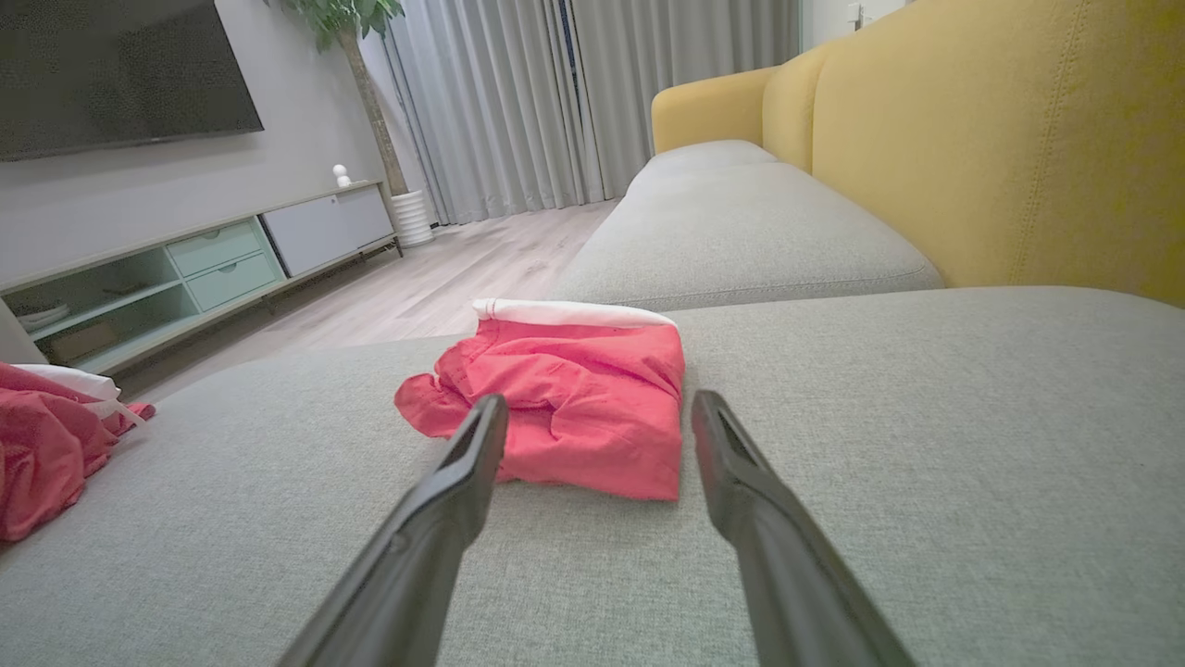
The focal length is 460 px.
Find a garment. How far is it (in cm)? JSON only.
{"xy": [586, 427], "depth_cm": 22.7}
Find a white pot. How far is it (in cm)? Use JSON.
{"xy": [413, 223], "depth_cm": 325.8}
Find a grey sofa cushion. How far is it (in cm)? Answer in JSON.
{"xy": [960, 415], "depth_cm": 24.7}
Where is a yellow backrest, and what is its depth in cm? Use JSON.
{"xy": [997, 121], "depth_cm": 48.2}
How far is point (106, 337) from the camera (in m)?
1.69
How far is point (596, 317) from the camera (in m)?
0.34
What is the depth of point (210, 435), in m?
0.39
